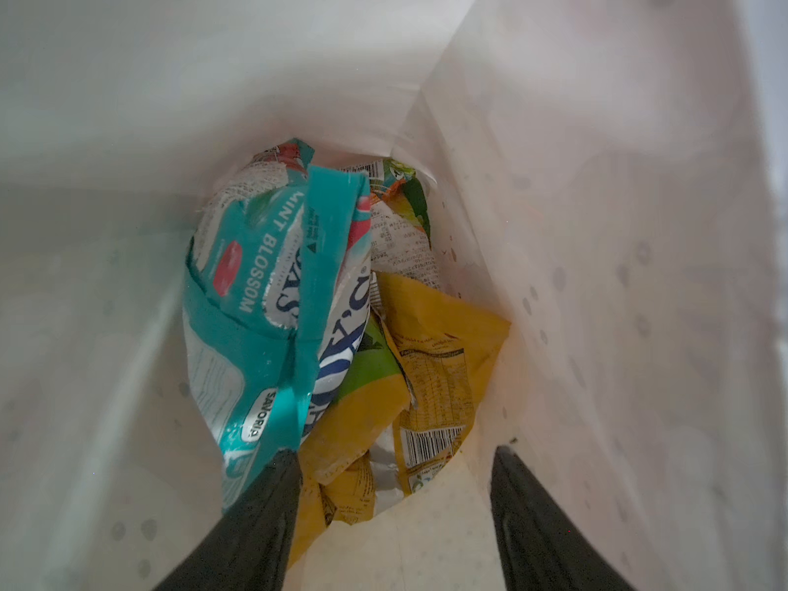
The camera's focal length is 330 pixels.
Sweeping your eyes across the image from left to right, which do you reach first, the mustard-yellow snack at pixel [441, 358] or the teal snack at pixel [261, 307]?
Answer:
The teal snack
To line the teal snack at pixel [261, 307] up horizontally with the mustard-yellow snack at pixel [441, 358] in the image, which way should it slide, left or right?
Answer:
Right
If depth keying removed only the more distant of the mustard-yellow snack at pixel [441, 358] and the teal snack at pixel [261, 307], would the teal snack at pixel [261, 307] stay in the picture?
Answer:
Yes
